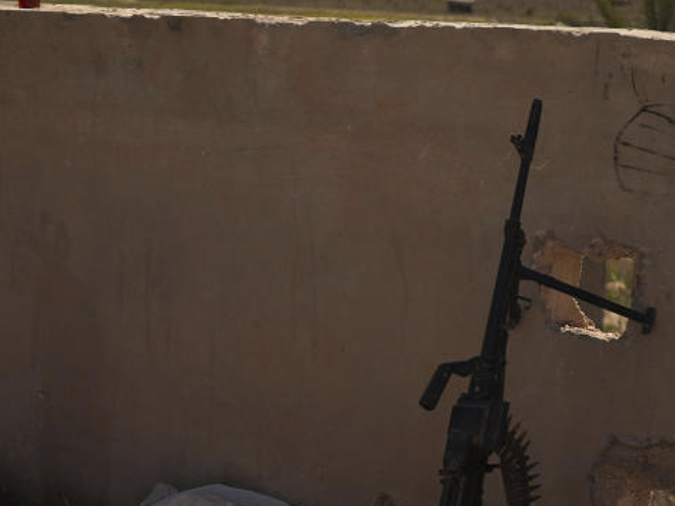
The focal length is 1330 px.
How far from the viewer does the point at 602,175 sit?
4.19 m

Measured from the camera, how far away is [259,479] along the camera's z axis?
496 centimetres

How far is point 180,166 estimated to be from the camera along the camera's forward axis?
493cm

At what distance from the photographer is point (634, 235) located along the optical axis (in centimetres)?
417

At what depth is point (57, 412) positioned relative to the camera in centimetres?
533

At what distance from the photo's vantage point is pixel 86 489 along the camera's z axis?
17.5 feet

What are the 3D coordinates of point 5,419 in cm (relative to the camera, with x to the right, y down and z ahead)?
(-137, 69, 545)

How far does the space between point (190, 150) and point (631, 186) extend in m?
1.64

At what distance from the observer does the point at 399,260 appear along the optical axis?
15.0 feet

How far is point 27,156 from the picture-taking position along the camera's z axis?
17.2 feet

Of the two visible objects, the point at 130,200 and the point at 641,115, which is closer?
the point at 641,115

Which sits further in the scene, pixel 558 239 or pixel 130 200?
pixel 130 200

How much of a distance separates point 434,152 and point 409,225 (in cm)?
27

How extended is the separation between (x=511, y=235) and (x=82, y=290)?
7.26 feet

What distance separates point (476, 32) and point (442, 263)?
77 centimetres

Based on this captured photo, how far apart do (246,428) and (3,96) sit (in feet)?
5.37

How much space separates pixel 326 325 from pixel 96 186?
110cm

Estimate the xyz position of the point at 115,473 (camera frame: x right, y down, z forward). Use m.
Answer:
(-0.88, 0.88, 5.24)

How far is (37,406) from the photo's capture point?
17.6 ft

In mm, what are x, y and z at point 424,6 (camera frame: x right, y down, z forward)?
(2532, -7241, 39405)
